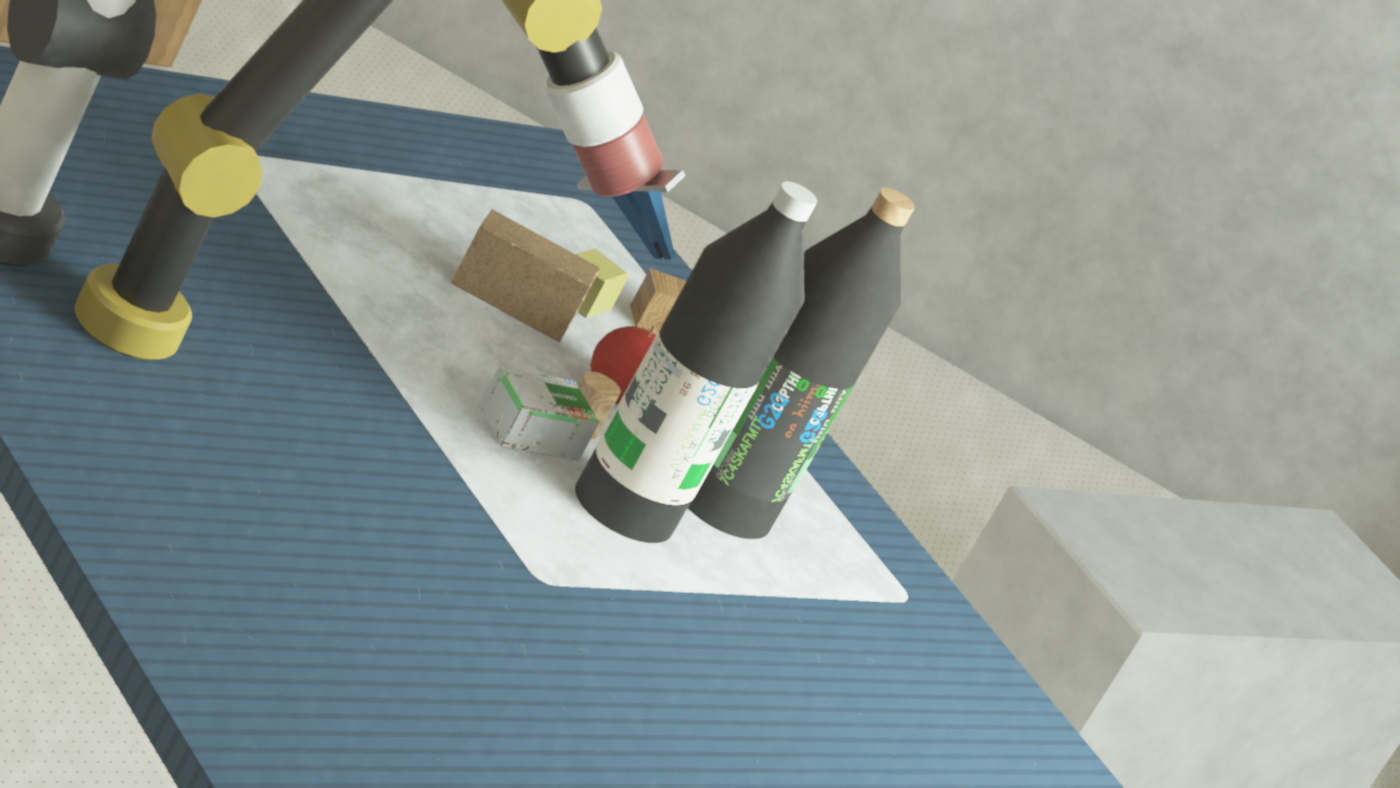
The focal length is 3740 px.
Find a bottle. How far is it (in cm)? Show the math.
Location: (809, 371)
Edges: (735, 536), (892, 189)
Span in pixels = √((892 - 735)² + (536 - 189)²) = 381 px
Physical span ≈ 31.9 cm
Distance from the camera = focal length · physical span / span in pixels = 3740 · 31.9 / 381 = 313.1 cm
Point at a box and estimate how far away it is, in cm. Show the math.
Location: (525, 275)
Edges: (470, 245), (580, 305)
Span in pixels = √((580 - 470)² + (305 - 245)²) = 125 px
Physical span ≈ 10.7 cm
Distance from the camera = focal length · physical span / span in pixels = 3740 · 10.7 / 125 = 320.1 cm
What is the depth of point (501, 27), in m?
5.867
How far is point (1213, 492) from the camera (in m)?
5.834
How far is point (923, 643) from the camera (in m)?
3.045
